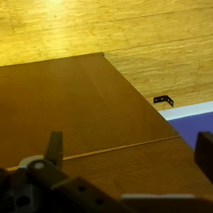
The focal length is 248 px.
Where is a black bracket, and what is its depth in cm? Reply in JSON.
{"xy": [163, 99], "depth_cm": 147.3}
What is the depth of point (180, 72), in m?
1.412
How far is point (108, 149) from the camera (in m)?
0.547
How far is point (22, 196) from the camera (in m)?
0.113
